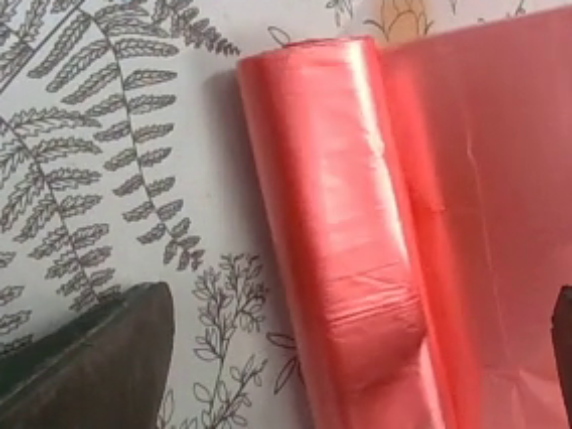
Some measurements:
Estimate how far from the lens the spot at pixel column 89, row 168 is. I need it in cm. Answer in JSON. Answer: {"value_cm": 14.9}
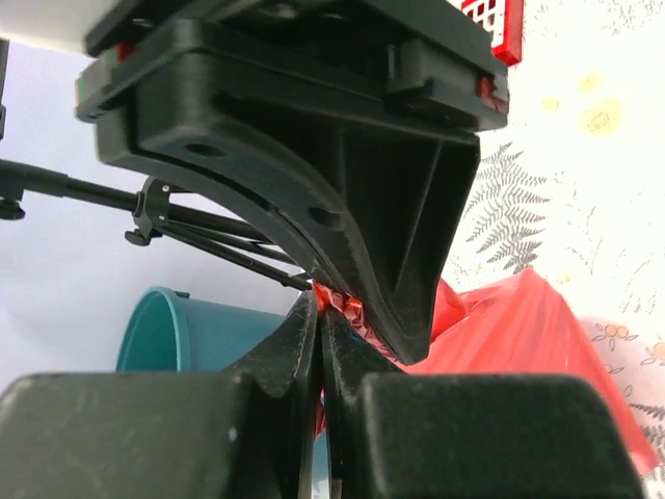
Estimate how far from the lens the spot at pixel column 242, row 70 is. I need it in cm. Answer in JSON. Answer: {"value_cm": 6.7}
